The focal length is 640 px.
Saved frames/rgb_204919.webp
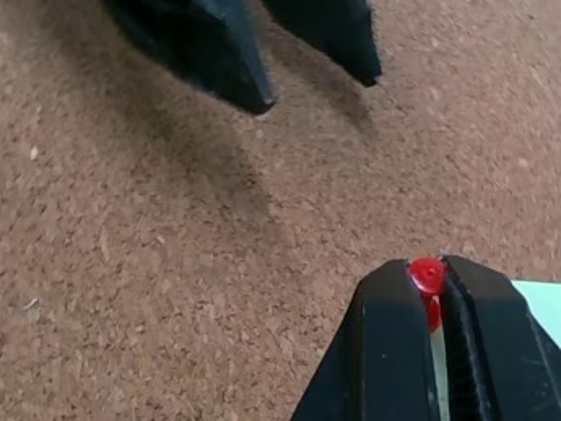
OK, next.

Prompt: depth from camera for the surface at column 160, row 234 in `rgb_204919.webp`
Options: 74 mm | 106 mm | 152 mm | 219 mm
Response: 152 mm

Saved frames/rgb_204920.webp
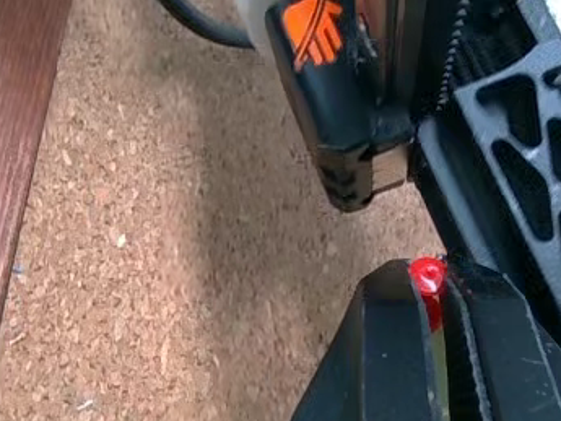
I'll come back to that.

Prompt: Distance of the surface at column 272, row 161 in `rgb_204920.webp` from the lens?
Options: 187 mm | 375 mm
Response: 187 mm

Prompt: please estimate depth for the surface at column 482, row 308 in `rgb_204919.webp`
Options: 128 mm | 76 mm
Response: 76 mm

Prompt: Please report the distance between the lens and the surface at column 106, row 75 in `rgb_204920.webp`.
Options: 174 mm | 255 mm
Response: 174 mm

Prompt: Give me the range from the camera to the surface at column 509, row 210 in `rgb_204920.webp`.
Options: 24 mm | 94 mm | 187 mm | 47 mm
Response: 94 mm

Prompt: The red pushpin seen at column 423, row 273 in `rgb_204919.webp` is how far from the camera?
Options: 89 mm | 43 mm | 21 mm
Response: 89 mm

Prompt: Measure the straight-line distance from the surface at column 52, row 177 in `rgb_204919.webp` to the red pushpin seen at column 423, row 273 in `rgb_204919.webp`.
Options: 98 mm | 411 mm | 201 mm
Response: 98 mm

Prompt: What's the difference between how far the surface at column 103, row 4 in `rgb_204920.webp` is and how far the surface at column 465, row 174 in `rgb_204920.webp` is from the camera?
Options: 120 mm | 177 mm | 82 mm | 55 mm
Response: 82 mm

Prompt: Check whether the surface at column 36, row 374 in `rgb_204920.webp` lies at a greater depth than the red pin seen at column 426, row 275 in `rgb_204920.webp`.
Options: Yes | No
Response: Yes

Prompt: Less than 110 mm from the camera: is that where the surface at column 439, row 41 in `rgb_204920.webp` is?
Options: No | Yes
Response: Yes

